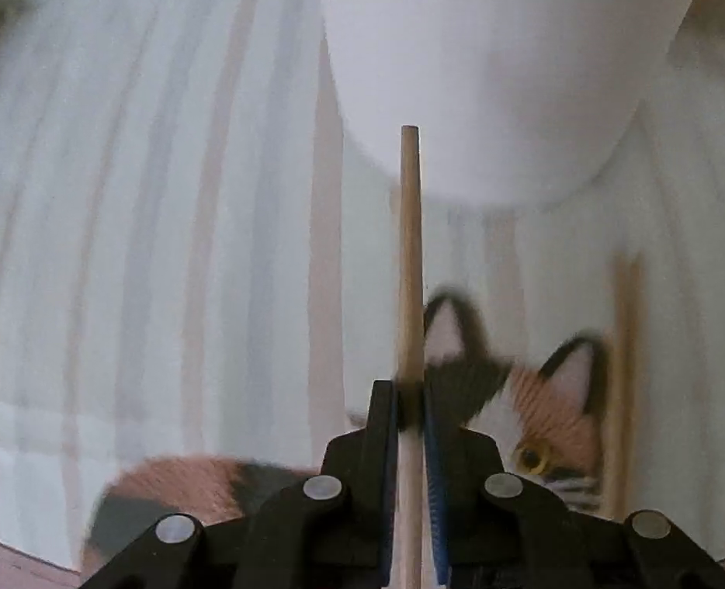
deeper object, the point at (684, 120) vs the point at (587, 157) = The point at (684, 120)
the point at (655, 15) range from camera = 10.6 centimeters
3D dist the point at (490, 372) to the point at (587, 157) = 10.3 centimeters
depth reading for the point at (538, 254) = 20.8 centimeters
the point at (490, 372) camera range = 19.7 centimeters
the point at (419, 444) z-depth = 11.9 centimeters
